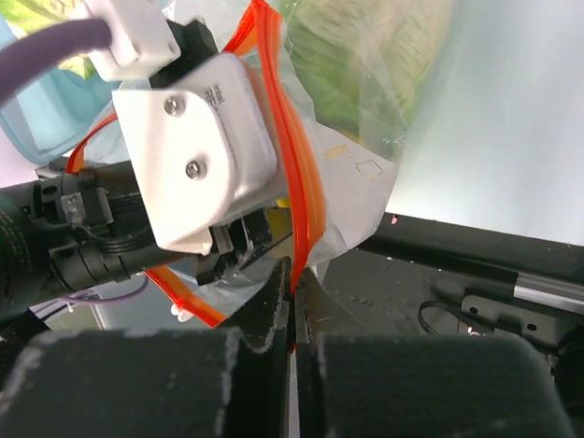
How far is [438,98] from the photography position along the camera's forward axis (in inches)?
9.96

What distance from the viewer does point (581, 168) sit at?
0.224 metres

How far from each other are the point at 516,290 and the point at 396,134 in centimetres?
15.3

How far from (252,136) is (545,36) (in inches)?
7.97

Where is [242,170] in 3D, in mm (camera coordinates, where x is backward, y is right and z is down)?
(-117, -16, -16)

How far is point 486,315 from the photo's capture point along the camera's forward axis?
29.1cm

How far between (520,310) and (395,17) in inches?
9.16

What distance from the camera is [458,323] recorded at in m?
0.308

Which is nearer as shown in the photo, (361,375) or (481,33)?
(361,375)

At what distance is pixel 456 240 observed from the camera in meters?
0.297

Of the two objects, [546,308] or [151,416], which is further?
[546,308]

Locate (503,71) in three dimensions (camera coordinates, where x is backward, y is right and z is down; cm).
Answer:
(-22.6, 13.3, -9.3)

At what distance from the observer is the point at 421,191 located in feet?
0.950

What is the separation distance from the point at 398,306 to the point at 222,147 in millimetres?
287

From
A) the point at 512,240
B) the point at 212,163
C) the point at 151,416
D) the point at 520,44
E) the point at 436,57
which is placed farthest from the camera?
the point at 512,240

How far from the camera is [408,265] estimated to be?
324mm

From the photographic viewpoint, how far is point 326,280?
0.389 meters

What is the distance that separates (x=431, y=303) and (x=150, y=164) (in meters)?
0.279

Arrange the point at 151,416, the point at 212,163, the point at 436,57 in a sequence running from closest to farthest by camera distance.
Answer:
the point at 151,416
the point at 212,163
the point at 436,57

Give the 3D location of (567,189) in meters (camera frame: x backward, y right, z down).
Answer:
(-0.232, 0.180, -0.020)

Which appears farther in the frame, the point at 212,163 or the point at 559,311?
the point at 559,311

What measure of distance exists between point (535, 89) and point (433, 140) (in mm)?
70

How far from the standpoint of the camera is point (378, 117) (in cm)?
25.5
